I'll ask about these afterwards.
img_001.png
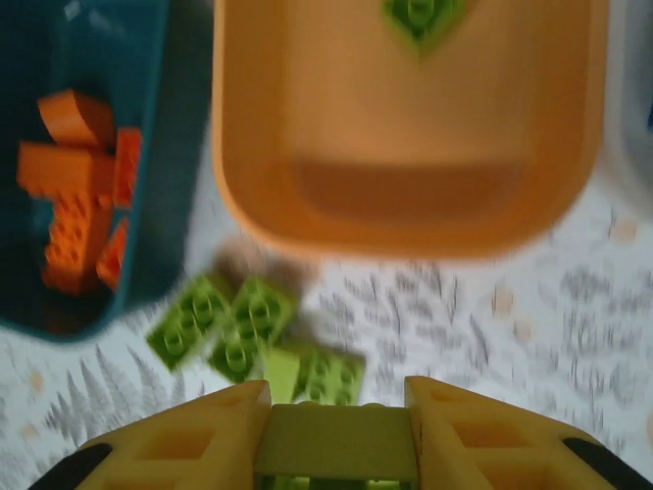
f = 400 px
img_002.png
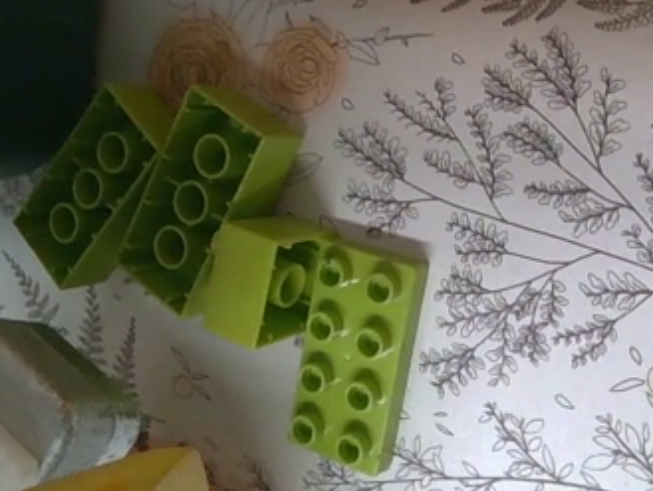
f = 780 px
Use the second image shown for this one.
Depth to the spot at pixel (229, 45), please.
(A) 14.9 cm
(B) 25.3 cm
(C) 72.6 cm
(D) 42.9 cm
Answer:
(B)
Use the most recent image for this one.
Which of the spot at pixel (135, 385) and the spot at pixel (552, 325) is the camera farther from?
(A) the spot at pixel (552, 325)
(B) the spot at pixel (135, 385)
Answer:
(B)
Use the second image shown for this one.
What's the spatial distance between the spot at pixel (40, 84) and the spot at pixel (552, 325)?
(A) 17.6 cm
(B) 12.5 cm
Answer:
(A)
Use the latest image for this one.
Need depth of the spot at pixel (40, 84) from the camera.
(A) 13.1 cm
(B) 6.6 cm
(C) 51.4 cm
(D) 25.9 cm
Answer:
(D)
